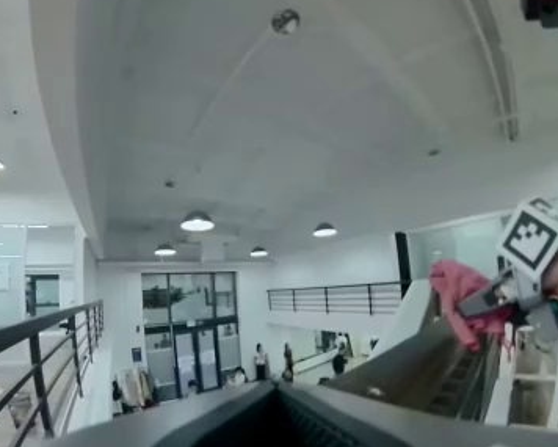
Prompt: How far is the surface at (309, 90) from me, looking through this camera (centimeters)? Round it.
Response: 309

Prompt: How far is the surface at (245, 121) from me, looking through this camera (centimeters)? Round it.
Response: 355

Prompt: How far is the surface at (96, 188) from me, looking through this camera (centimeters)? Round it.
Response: 251

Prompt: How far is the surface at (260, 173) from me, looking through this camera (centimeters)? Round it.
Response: 504

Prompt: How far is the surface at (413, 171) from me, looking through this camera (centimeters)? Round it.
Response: 485

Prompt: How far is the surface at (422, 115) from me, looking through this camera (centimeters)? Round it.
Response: 340

